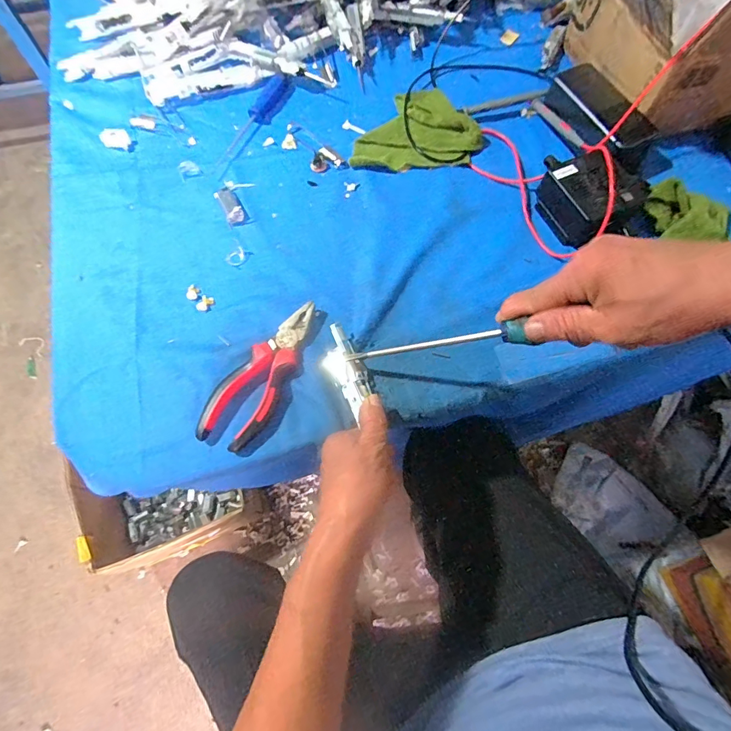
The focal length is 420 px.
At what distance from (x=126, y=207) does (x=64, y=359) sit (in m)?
0.20

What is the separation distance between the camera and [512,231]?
0.46 metres

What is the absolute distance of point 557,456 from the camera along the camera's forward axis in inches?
38.29

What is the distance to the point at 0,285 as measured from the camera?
1.19 metres

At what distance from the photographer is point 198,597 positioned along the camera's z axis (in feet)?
1.73

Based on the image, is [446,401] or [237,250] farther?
[237,250]

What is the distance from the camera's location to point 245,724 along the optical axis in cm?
25.0

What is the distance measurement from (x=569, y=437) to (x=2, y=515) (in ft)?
4.34

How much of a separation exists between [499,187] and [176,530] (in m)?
0.90

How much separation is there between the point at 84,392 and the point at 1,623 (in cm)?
85.5

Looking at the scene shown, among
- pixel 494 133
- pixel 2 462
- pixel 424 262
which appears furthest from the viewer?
pixel 2 462

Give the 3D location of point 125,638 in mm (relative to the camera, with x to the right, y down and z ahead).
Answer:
(-509, 579, 892)

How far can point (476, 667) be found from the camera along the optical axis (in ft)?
1.31

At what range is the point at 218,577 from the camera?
1.792ft

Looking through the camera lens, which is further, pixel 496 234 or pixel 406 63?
pixel 406 63

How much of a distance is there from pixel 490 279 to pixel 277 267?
22.9cm

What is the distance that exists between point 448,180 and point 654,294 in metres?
0.32

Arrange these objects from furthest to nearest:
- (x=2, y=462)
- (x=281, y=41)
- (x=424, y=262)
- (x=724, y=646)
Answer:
(x=2, y=462)
(x=724, y=646)
(x=281, y=41)
(x=424, y=262)

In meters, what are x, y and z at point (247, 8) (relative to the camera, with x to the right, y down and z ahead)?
(-0.156, -0.475, 0.560)

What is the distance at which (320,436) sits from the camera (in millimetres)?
395

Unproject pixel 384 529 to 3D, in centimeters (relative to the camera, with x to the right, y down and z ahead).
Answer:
(4.4, 36.8, 94.6)

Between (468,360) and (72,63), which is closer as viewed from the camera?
(468,360)

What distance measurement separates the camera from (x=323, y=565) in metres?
0.29
